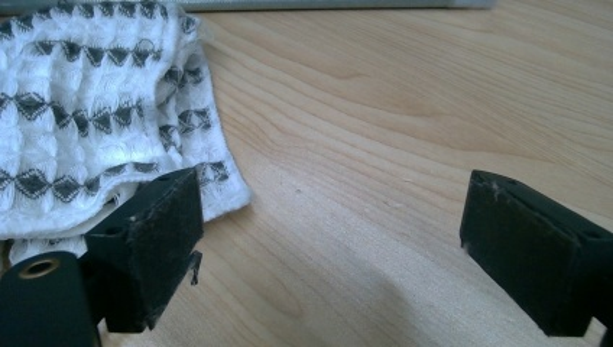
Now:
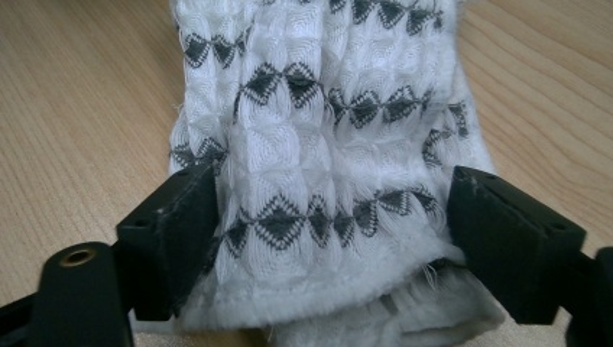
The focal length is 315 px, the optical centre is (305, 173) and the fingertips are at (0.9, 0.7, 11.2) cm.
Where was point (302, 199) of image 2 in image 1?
[14, 168]
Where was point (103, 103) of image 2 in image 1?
out of view
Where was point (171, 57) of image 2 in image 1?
out of view
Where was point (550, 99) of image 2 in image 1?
[275, 95]
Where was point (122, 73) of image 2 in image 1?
out of view
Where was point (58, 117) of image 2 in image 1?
out of view
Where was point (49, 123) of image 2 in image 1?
out of view
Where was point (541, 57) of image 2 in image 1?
[274, 69]
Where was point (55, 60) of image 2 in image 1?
out of view
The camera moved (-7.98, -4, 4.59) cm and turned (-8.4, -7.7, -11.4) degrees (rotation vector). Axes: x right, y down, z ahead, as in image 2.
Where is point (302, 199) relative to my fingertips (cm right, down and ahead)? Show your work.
Same point in image 1: (14, 168)
Lens distortion: small
Without the rotation = (14, 168) rotated by (8.4, 7.7, 11.4) degrees = (88, 75)
Parallax in x = 88 - 302 = -214 px
Pixels from centre = 88 - 305 = -217 px
Depth = (focal length · move right - pixels from centre · move ahead) / parallax = (315 · (-7.98) - (-217) · 4.59) / (-214) = (-2513.7 - (-996.03)) / (-214) = -1517.67 / (-214) = 7.1 cm
Right of the camera = (x - centre x) · depth / focal length = (302 - 305) · 7.1 / 315 = -0.1 cm
Down from the camera = (y - centre y) · depth / focal length = (199 - 173) · 7.1 / 315 = 0.6 cm
From the fingertips = (right, down, depth) - fingertips = (-0.1, 0.6, 7.1) - (0.9, 0.7, 11.2) = (-1.0, -0.1, -4.1) cm
Is that point where the fingertips would close? maybe
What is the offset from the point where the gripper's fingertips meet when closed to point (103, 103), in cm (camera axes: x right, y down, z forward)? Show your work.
Same point in image 1: out of view, so can't triangulate
Estimated depth ≈ 12.2 cm
Right of the camera = (x - centre x) · depth / focal length = (103 - 305) · 12.2 / 315 = -7.8 cm
Down from the camera = (y - centre y) · depth / focal length = (103 - 173) · 12.2 / 315 = -2.7 cm
From the fingertips = (right, down, depth) - fingertips = (-7.8, -2.7, 12.2) - (0.9, 0.7, 11.2) = (-8.7, -3.4, 1.0) cm
Is that point where the fingertips would close? no
